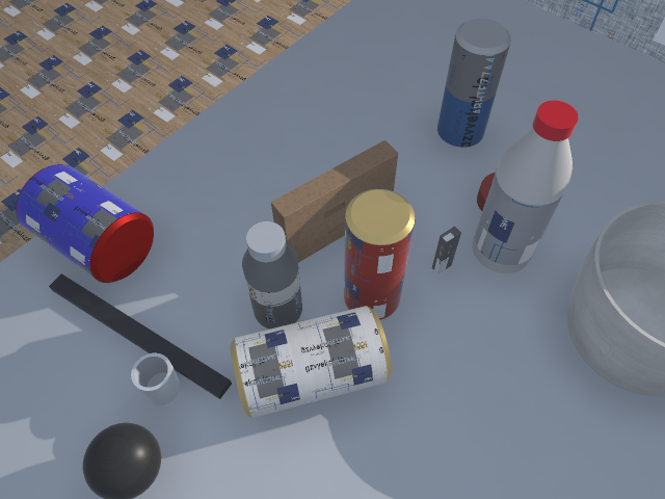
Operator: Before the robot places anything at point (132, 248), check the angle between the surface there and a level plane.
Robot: 90 degrees
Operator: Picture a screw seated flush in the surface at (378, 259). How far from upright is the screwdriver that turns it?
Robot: 90 degrees
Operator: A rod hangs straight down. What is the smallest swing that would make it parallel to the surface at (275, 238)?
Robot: 90 degrees
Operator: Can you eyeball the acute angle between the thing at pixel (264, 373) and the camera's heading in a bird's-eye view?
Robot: 75 degrees
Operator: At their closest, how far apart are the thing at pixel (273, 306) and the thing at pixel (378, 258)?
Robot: 39 mm
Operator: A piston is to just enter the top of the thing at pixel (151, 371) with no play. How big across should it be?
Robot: 27 mm
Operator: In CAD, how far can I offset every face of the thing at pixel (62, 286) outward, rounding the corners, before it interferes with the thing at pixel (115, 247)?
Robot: 15 mm
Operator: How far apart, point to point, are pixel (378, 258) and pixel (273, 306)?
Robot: 108 mm
